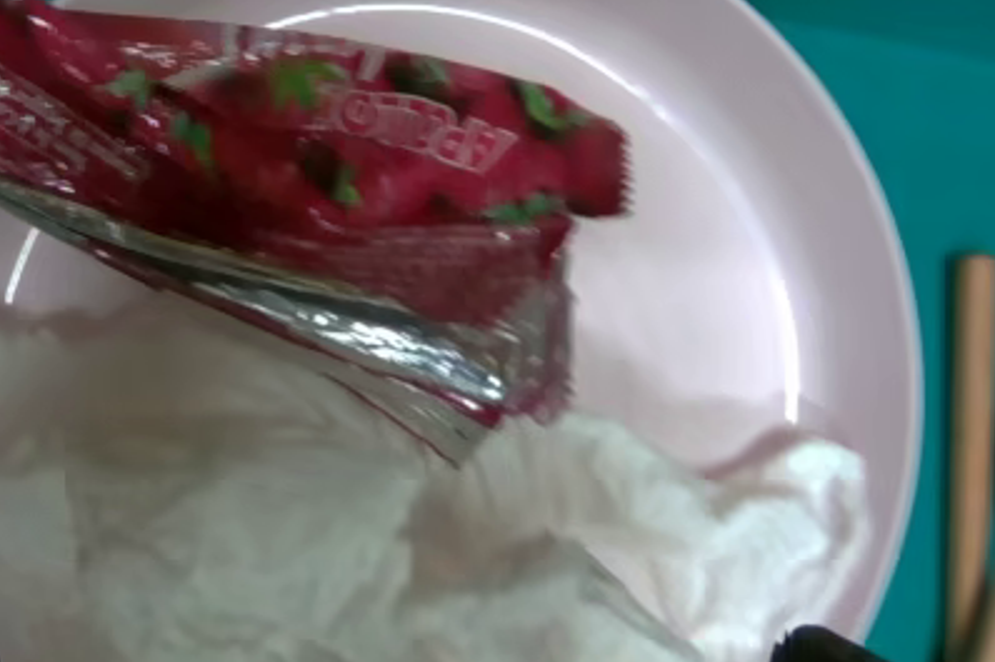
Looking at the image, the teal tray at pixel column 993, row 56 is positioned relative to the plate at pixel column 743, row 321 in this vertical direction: up.
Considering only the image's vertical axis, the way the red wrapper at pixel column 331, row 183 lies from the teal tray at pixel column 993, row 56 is down.
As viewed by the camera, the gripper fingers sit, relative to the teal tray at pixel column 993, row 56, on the left.
